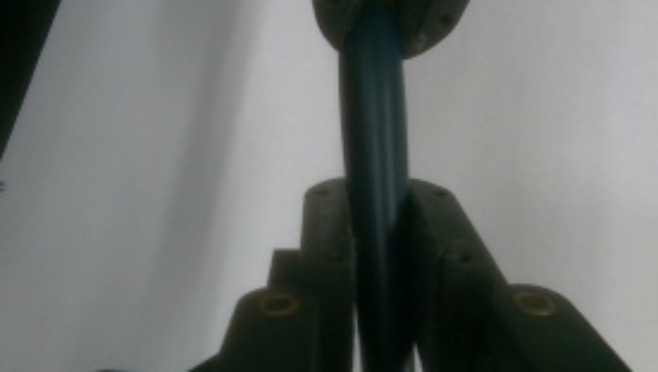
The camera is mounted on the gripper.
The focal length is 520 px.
> how far away is the spot at pixel column 380, row 222 from the camera in this shot
[A] 8.5 cm
[B] 4.8 cm
[A] 8.5 cm
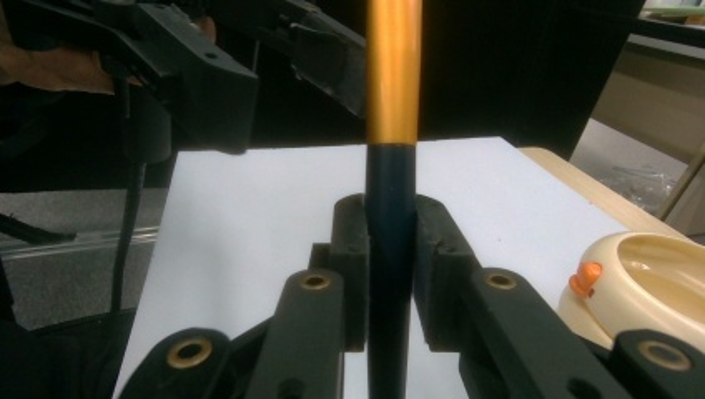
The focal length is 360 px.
> how far away is the spot at pixel column 566, row 40 from the camera in this shot
[A] 52.3 cm
[B] 114.7 cm
[B] 114.7 cm
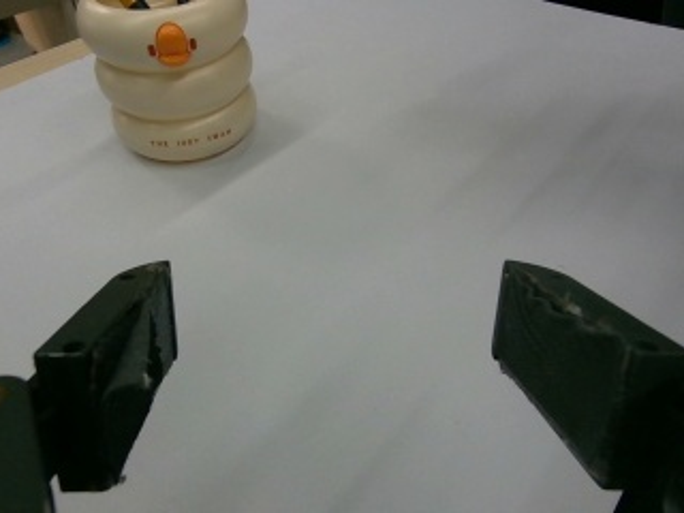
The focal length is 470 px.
> how far away is the spot at pixel column 240, row 255 from the camera in this shot
[A] 13.9 cm
[B] 88.2 cm
[C] 25.8 cm
[D] 47.7 cm
[C] 25.8 cm
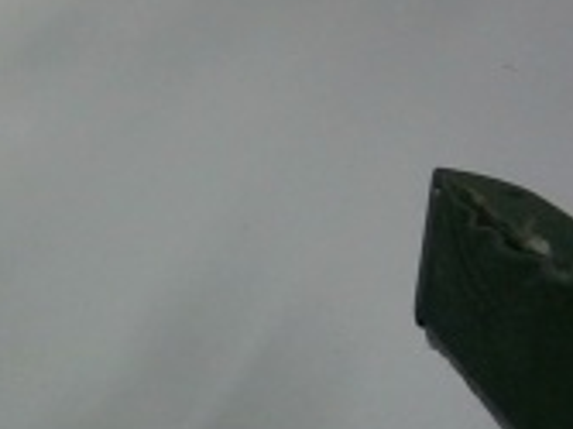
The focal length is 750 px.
> how far away is the spot at pixel column 502, row 173 from the camera in this shot
[A] 35.8 cm
[B] 23.0 cm
[C] 55.7 cm
[D] 14.8 cm
[B] 23.0 cm
